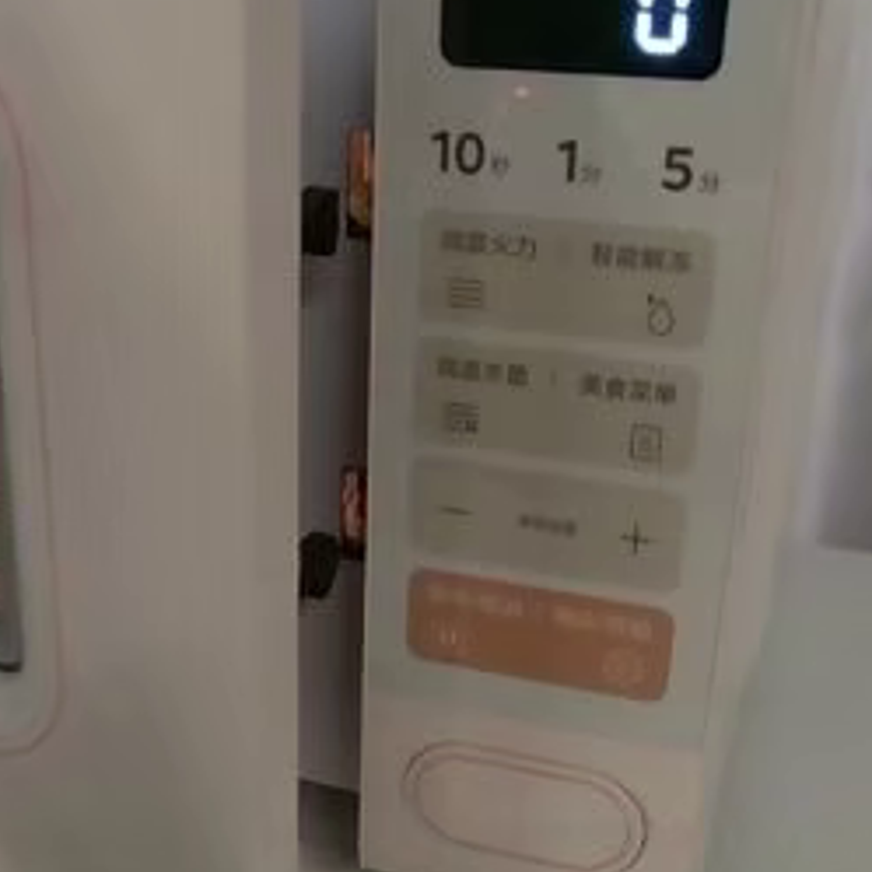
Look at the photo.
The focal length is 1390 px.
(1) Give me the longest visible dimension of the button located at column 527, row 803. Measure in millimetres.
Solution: Best guess, 58 mm.
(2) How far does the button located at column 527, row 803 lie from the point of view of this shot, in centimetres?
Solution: Around 32.4 cm.
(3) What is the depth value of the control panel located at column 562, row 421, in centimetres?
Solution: I'd estimate 28.5 cm.
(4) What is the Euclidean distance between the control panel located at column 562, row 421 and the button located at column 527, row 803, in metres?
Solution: I'd say 0.095 m.
